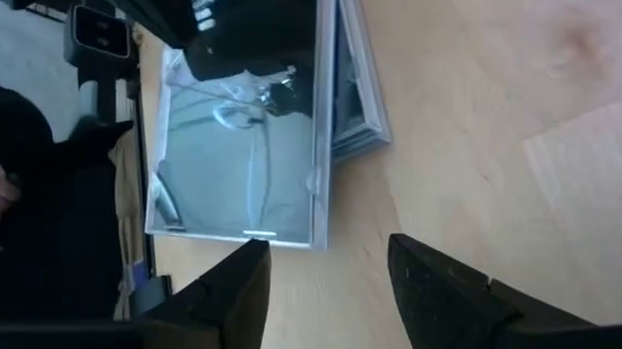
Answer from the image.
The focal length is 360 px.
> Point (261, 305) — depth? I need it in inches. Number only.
3.4
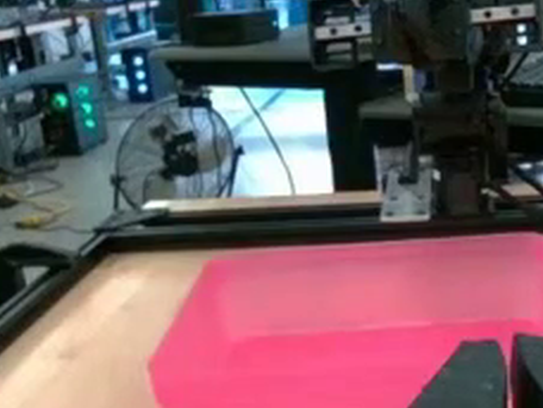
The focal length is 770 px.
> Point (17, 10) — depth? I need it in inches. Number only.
164.1
